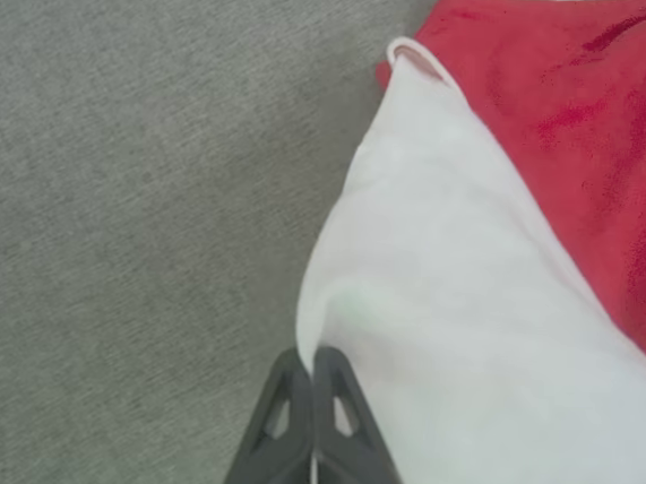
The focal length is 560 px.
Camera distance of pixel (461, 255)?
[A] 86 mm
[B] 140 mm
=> [B] 140 mm
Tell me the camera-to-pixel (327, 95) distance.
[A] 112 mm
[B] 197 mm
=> [B] 197 mm
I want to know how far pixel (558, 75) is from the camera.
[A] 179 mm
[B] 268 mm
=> [A] 179 mm
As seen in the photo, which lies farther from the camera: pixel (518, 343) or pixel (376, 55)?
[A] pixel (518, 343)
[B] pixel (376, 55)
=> [B] pixel (376, 55)
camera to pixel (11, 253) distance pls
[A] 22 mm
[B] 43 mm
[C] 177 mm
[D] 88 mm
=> [C] 177 mm
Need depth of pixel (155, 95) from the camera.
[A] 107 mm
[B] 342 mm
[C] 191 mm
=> [C] 191 mm
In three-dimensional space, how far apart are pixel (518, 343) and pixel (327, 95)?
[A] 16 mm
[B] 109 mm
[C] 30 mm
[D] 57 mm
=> [B] 109 mm
